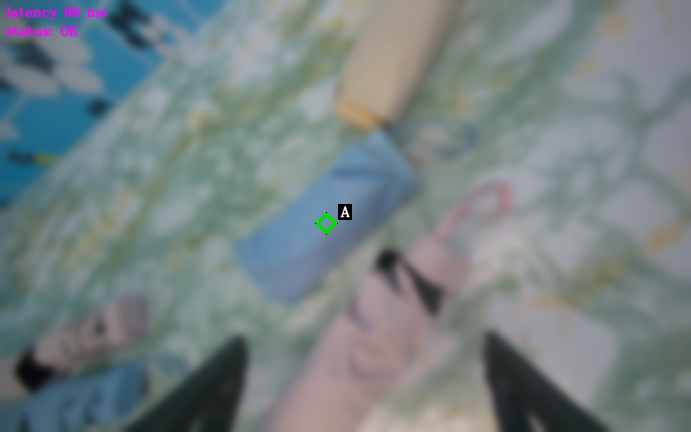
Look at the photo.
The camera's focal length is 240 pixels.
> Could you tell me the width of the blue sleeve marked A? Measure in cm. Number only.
6
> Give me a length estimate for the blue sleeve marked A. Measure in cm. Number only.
16
